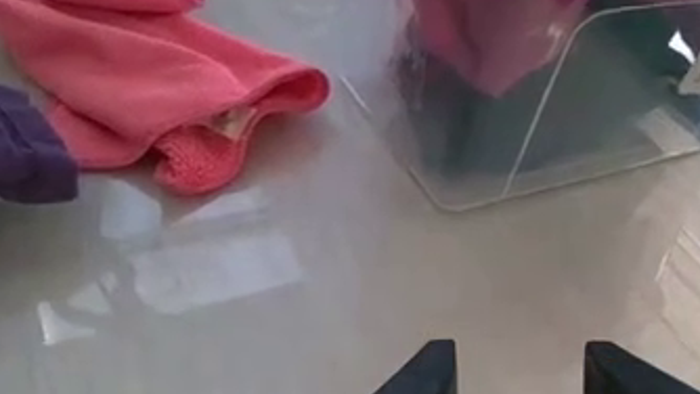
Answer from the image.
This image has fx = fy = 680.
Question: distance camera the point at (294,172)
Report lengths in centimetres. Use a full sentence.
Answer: The camera is separated from the point at (294,172) by 35.4 cm.

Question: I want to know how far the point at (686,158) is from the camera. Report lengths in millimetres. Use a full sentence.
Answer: The point at (686,158) sits 400 mm from the camera.

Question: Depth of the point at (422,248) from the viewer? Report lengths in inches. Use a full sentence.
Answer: The distance between the lens and the point at (422,248) is 12.5 in.

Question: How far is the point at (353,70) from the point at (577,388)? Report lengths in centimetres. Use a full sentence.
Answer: The Euclidean distance from the point at (353,70) to the point at (577,388) measures 23.7 cm.

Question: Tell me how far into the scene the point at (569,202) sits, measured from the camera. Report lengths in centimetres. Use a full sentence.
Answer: From the viewpoint of this photo, the point at (569,202) is 35.6 cm away.

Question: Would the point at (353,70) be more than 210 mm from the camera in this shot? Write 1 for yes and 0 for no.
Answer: 1

